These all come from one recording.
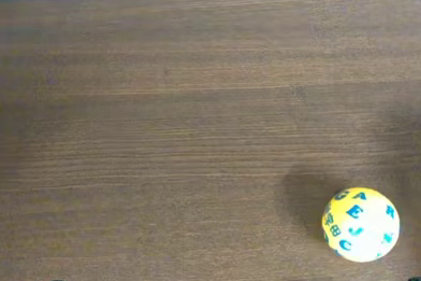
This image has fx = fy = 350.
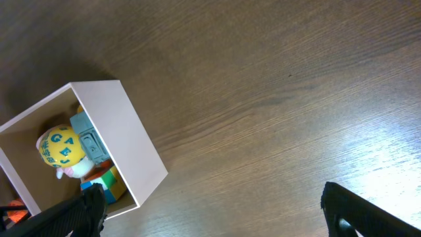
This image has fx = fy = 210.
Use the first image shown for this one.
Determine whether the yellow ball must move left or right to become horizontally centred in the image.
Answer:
Left.
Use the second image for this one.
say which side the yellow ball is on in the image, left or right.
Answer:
Left.
